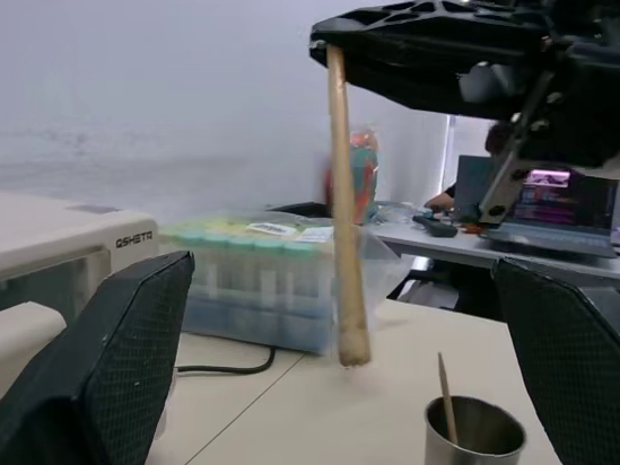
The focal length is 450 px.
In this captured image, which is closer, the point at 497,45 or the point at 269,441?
the point at 497,45

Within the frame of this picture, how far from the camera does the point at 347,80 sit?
159 millimetres

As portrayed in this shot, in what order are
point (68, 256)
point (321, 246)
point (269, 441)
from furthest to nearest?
point (321, 246) > point (269, 441) > point (68, 256)

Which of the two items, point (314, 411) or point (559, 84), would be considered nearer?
point (559, 84)

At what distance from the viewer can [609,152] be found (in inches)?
5.86

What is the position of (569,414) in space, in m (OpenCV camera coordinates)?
(0.044, 0.031, 0.074)

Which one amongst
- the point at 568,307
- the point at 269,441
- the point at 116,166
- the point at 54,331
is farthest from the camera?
the point at 116,166

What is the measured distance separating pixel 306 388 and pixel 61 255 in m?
0.31

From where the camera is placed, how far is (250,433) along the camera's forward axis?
1.268ft

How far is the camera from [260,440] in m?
0.38

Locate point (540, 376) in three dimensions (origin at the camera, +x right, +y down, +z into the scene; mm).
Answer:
(43, 27, 82)

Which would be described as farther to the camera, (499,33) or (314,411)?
(314,411)

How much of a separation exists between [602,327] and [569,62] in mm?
100

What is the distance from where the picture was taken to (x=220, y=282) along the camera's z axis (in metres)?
0.58

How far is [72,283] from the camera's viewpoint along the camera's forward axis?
247mm

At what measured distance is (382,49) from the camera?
0.14 metres

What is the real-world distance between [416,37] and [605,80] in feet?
0.19

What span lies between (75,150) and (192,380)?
38.0cm

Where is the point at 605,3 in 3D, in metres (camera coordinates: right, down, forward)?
(0.101, -0.078, 0.151)

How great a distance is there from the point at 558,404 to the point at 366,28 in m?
0.12

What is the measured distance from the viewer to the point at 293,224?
0.63 metres

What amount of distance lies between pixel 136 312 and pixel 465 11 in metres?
0.14

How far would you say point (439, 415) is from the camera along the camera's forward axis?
0.986ft
